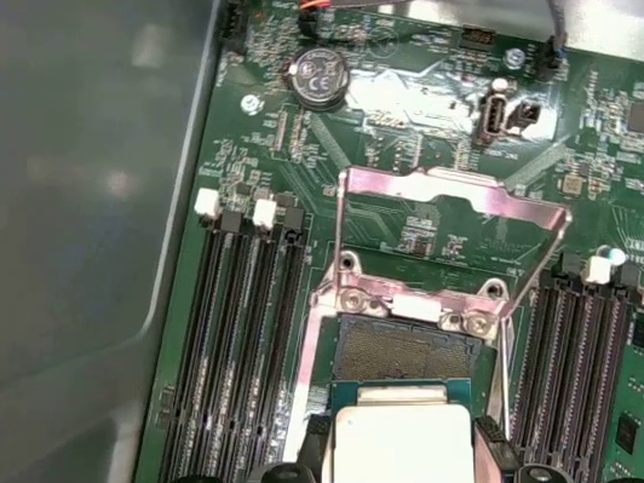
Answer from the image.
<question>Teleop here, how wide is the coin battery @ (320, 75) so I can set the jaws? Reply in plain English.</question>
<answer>My estimate is 0.022 meters.</answer>
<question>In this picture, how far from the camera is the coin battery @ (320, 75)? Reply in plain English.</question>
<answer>Depth: 0.175 meters.</answer>
